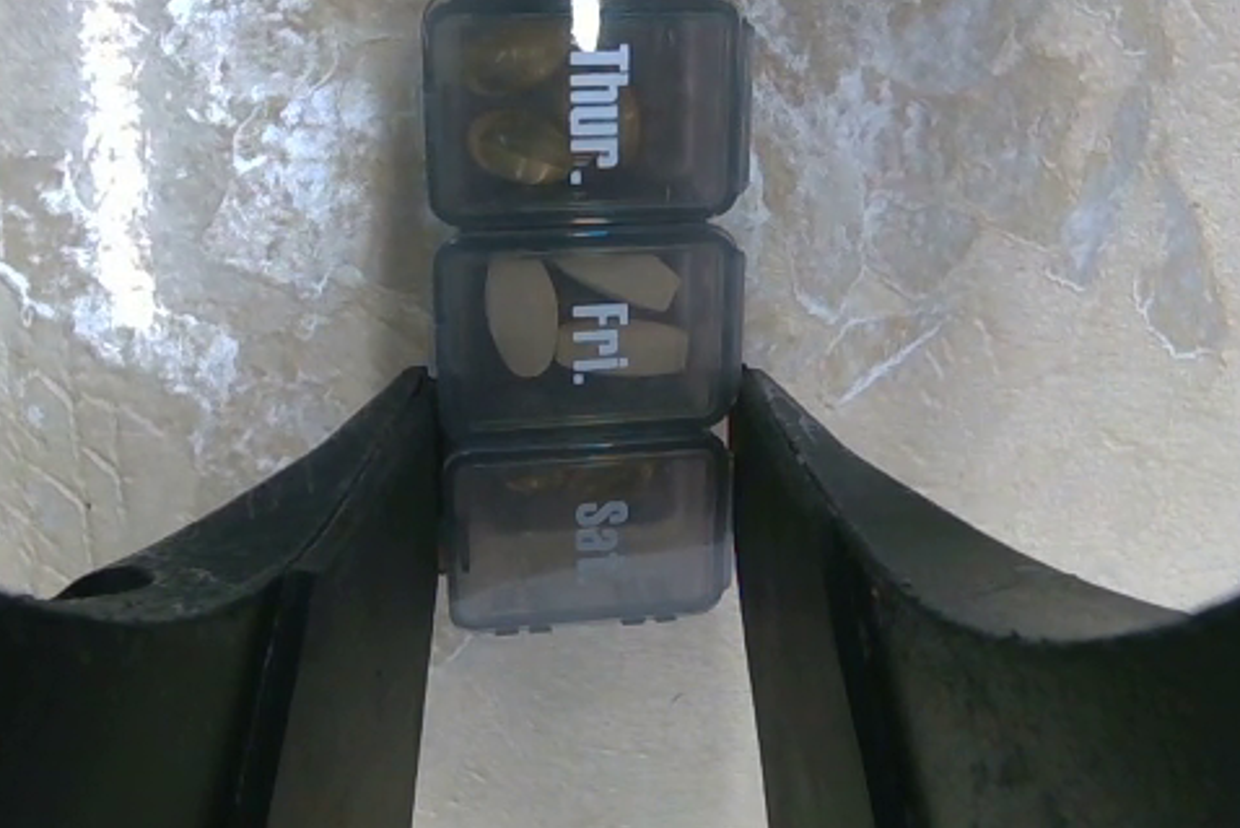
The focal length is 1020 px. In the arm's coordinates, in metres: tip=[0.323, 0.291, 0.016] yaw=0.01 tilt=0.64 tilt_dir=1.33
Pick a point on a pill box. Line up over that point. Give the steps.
Pill box: at (605, 530)
Spot straight below the gripper: (589, 390)
Error right in the image ≈ -0.001 m
Error up in the image ≈ -0.013 m
Image right, in the arm's axes = (cos(yaw), sin(yaw)) = (cos(0.01), sin(0.01)) = (1.000, 0.010)
Image up, in the arm's axes = (-sin(yaw), cos(yaw)) = (-0.010, 1.000)
Move = error right × image right + error up × image up = -0.001 × (1.000, 0.010) + (-0.013) × (-0.010, 1.000) = (-0.001, -0.013) m
New position = tip + move = (0.323, 0.291) + (-0.001, -0.013) = (0.322, 0.278) m
Distance to move = √((-0.001)² + (-0.013)²) = 0.013 m
Lined up already (within 0.02 m)? 0.013 < 0.02, so yes
